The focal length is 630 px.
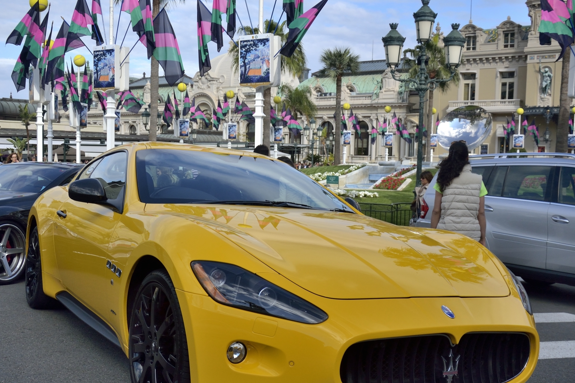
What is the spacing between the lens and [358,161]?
63.4 meters

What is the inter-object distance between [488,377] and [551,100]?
52346 mm

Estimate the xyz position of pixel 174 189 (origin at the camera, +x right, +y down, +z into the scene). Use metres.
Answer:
(-0.70, -0.01, 3.87)

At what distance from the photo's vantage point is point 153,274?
305 cm

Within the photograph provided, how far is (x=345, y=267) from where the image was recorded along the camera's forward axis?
281 cm

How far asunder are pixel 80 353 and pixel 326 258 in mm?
2170

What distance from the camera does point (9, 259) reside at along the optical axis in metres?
6.70

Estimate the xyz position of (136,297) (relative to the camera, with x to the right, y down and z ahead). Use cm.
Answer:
(-78, 55, 322)

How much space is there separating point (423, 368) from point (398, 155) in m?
59.3

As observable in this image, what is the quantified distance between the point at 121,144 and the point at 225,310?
2.46 meters

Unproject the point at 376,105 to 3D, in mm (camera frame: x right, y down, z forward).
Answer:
(8910, -8715, 63661)

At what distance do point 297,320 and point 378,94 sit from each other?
63061 millimetres

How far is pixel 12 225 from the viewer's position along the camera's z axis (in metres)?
6.66

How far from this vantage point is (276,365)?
8.25ft

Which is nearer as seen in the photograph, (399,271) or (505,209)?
(399,271)

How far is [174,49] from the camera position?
1679 cm

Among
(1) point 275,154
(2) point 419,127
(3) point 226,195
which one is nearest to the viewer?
(3) point 226,195

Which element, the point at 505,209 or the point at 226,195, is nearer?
the point at 226,195

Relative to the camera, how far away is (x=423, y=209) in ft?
26.5

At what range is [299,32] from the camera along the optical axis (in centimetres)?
1468

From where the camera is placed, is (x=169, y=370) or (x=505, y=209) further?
(x=505, y=209)

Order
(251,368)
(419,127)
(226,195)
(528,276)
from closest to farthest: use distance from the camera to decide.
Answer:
(251,368) → (226,195) → (528,276) → (419,127)

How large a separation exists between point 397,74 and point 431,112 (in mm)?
18247
